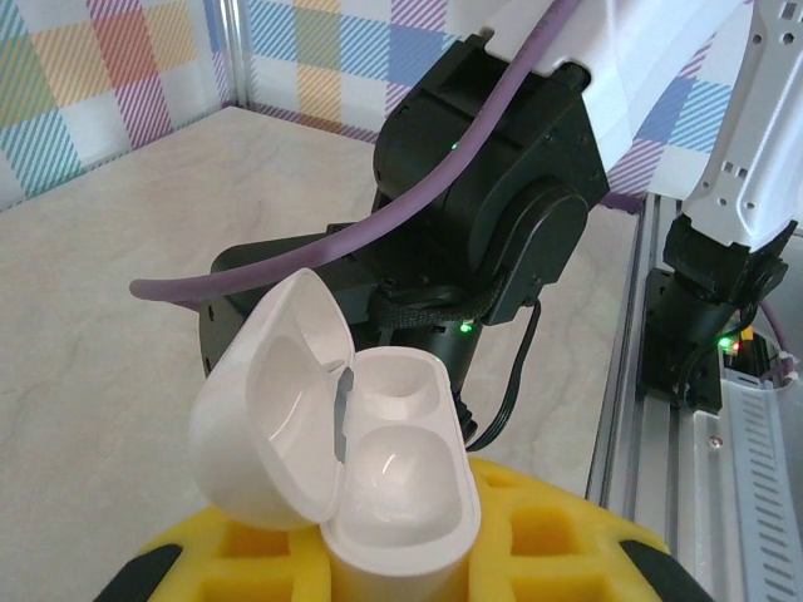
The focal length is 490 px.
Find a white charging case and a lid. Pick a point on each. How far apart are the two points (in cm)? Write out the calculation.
White charging case: at (314, 433), depth ≈ 7.0 cm
Lid: at (266, 445), depth ≈ 5.2 cm
Difference in the image plane ≈ 0.4 cm
Depth difference = 7.0 − 5.2 = 1.8 cm
Total distance = √(difference in the image plane² + depth difference²) = √(0.4² + 1.8²) = 1.8 cm
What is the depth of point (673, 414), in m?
0.430
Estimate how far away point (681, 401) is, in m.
0.429
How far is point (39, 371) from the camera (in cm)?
41.6
